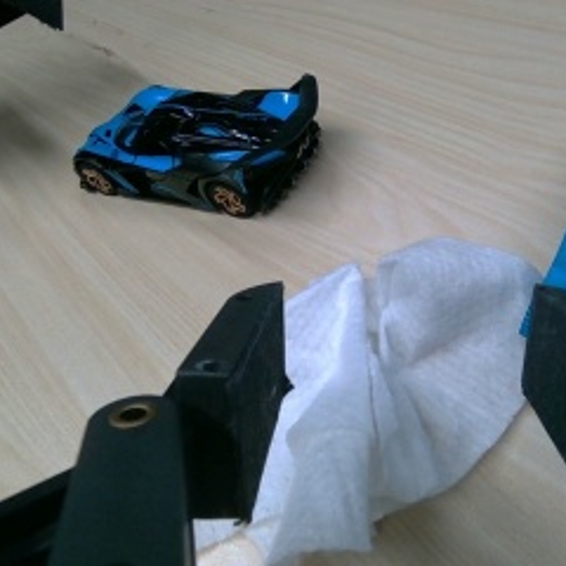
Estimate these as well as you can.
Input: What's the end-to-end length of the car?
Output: around 129 millimeters
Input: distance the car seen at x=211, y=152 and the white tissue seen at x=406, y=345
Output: Estimated: 131 millimeters.
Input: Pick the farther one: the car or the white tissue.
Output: That would be the car.
